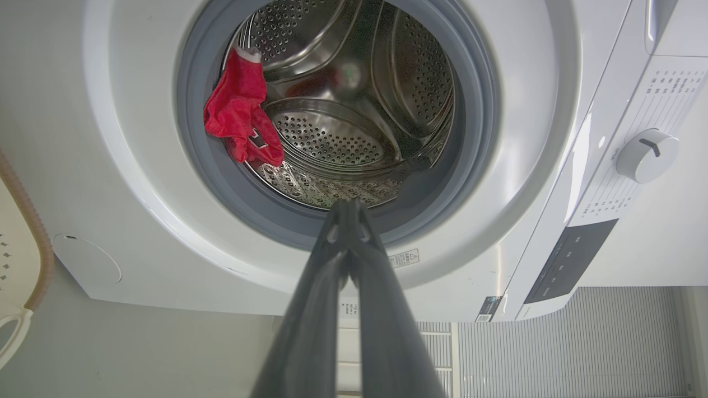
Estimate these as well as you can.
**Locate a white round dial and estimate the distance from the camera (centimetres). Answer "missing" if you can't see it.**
[646, 156], 27 cm

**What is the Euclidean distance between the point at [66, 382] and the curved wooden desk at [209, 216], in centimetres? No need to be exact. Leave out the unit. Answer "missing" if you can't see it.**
missing

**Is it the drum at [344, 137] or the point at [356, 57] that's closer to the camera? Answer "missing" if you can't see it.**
point at [356, 57]

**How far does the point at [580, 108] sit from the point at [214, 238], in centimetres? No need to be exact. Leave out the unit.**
47

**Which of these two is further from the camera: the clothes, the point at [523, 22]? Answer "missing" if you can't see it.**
clothes

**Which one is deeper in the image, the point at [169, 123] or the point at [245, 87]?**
point at [245, 87]

